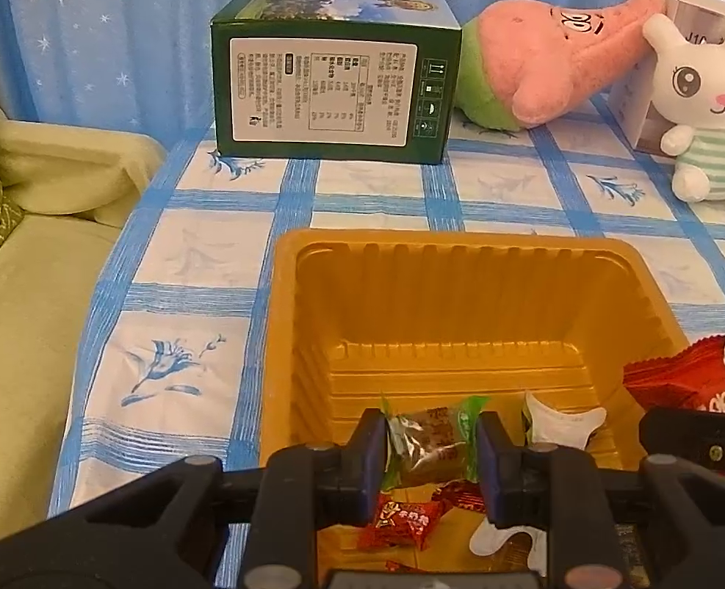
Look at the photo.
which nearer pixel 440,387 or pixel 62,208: Pixel 440,387
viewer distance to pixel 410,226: 41 cm
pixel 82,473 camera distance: 25 cm
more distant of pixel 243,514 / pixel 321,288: Pixel 321,288
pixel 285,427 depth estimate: 21 cm
